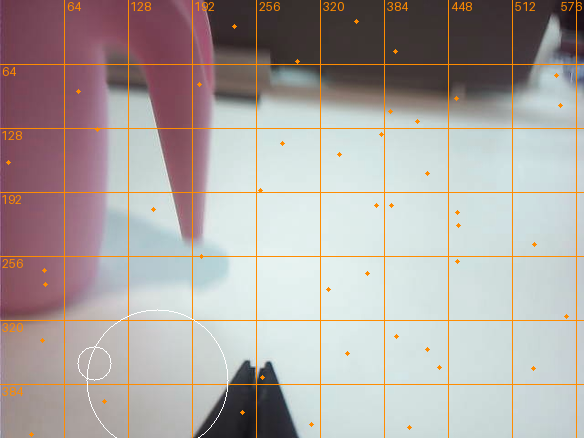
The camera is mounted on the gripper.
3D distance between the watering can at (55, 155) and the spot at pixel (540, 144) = 0.60 metres
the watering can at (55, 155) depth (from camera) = 0.21 metres
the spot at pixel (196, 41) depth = 0.20 metres
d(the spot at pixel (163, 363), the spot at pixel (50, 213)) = 0.11 metres
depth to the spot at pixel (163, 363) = 0.25 metres
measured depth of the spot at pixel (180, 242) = 0.35 metres
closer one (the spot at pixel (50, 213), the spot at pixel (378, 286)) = The spot at pixel (50, 213)
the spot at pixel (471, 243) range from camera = 0.37 metres
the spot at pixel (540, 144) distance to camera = 0.58 metres
